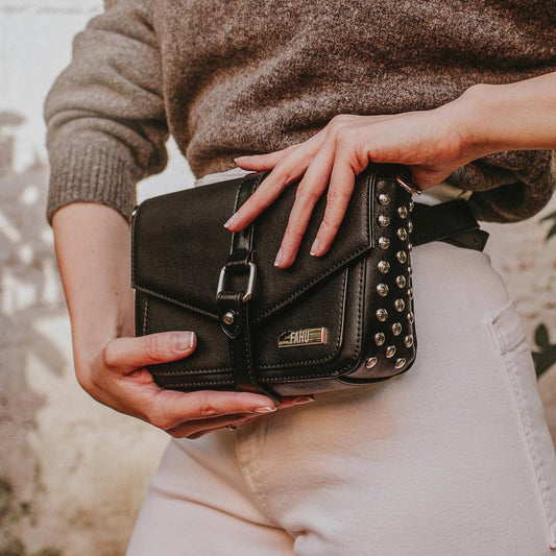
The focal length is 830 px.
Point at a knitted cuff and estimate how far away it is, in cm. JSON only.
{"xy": [92, 178], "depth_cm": 75.6}
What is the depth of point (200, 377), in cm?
61.5
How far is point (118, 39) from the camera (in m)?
0.799
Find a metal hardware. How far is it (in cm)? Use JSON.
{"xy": [304, 337], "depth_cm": 55.5}
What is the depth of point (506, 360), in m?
0.587
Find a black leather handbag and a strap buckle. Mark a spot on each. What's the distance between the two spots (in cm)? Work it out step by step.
Black leather handbag: at (294, 300), depth ~ 56.4 cm
Strap buckle: at (249, 281), depth ~ 57.6 cm
Difference across the image ~ 3.4 cm
Depth difference = 57.6 - 56.4 = 1.2 cm
Total distance = sqrt(difference across the image**2 + depth difference**2) = sqrt(3.4**2 + 1.2**2) = 3.6 cm
